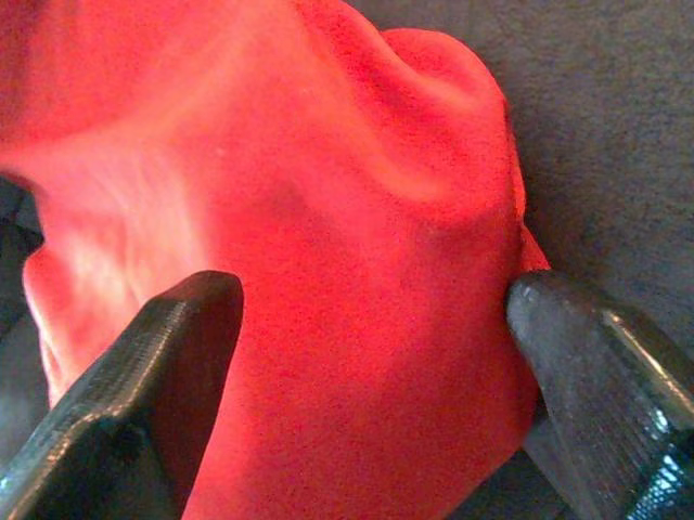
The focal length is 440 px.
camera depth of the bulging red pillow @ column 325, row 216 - 10.8 cm
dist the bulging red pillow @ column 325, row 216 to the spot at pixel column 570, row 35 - 6.9 cm
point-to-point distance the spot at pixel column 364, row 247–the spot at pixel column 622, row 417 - 6.1 cm
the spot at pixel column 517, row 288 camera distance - 9.2 cm
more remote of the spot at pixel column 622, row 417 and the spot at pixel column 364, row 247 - the spot at pixel column 364, row 247
